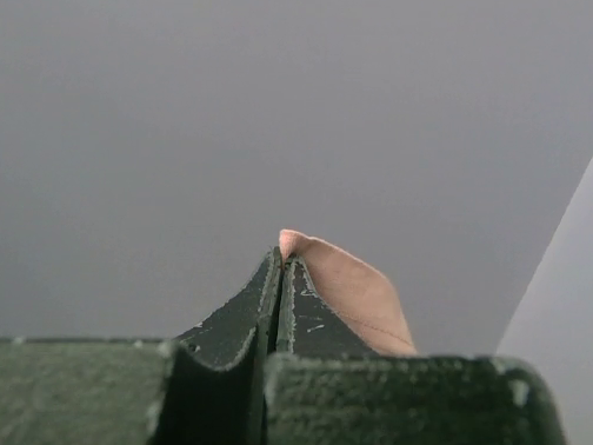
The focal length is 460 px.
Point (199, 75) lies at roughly 57.2 cm from the camera.
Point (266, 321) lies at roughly 9.2 cm from the camera.
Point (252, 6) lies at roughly 55.7 cm from the camera.
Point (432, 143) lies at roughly 74.0 cm from the camera.
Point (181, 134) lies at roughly 59.3 cm from the camera.
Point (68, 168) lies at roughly 56.1 cm from the camera.
